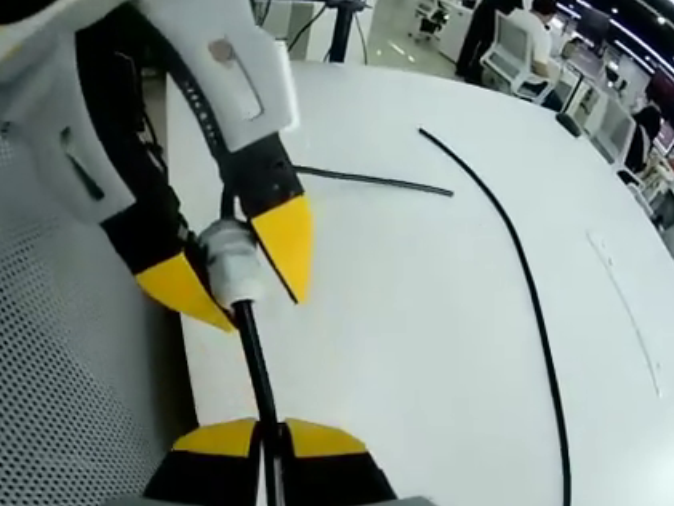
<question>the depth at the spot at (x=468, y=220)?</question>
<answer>roughly 36.4 cm</answer>
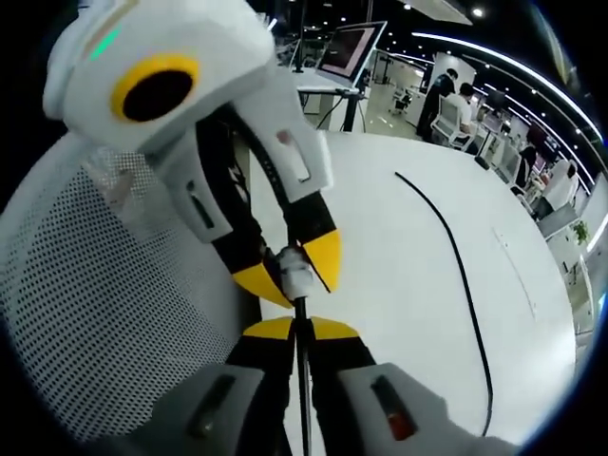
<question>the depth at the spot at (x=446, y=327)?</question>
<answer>roughly 21.0 cm</answer>
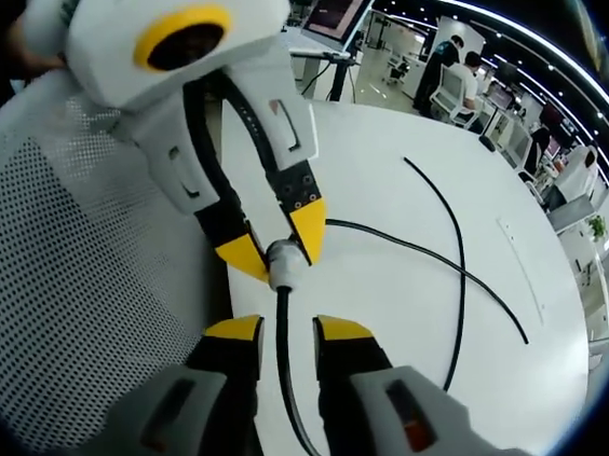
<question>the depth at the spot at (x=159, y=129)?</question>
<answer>roughly 7.7 cm</answer>
